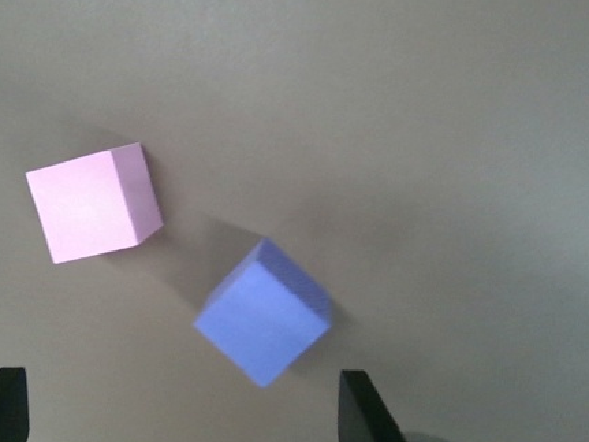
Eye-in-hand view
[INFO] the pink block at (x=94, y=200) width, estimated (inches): 3
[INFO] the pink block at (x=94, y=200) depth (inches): 13
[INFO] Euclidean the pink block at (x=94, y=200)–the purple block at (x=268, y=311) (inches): 5
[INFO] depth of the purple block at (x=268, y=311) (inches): 13
